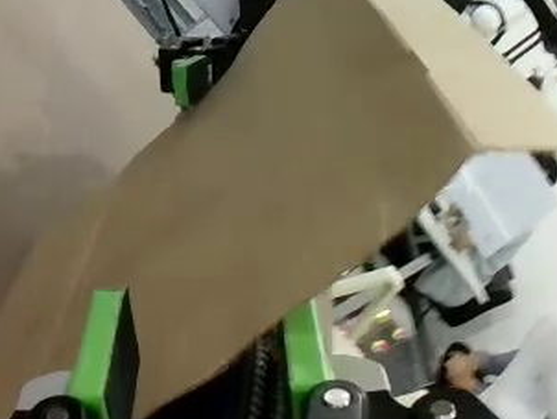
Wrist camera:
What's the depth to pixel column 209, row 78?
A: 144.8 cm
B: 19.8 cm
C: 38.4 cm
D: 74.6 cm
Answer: C
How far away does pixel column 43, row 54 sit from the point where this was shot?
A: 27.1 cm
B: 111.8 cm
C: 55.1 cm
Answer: C
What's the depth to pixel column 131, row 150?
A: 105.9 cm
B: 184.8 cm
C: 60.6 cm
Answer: C
